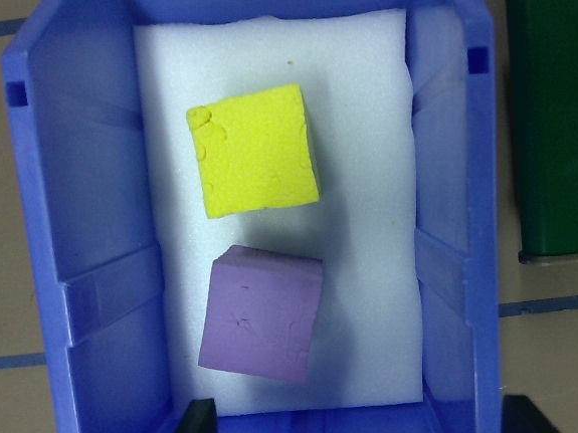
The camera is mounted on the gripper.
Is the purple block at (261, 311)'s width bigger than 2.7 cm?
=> yes
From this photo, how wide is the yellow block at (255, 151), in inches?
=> 2.2 in
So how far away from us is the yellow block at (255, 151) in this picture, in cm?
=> 22.9 cm
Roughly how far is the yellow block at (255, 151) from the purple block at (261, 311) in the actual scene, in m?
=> 0.083 m
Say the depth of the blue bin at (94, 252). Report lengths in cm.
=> 23.0 cm
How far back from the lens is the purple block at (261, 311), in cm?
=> 24.5 cm
